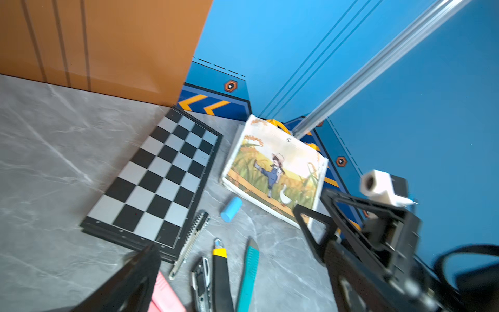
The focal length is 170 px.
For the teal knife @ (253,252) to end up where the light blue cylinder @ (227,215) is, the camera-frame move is 2 inches left, 3 inches up and 0 inches forward.
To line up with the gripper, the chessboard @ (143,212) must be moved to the right in this image.
